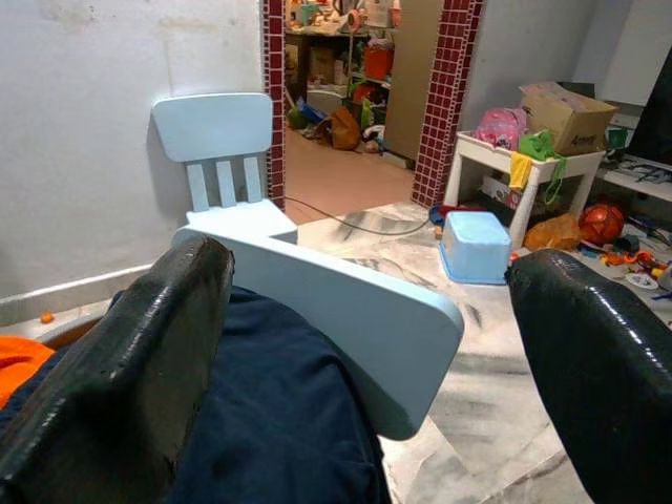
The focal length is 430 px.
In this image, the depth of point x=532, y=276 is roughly 0.1 m.
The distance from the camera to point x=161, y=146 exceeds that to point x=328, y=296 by 0.8 m.
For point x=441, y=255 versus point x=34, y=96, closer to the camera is point x=34, y=96.
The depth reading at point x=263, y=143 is 1.4 m.
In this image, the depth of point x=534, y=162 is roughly 1.7 m.
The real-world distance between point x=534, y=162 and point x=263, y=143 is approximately 1.1 m.
